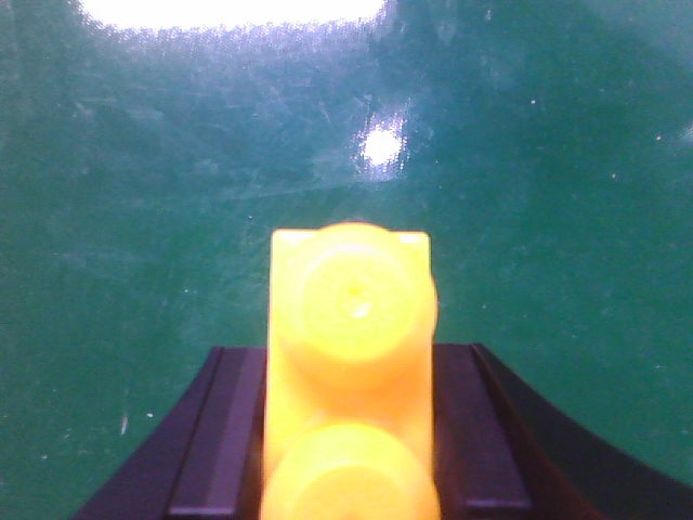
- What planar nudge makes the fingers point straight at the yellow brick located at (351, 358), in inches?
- right 0.0 inches and up 1.0 inches
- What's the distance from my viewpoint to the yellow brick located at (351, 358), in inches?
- 3.3 inches
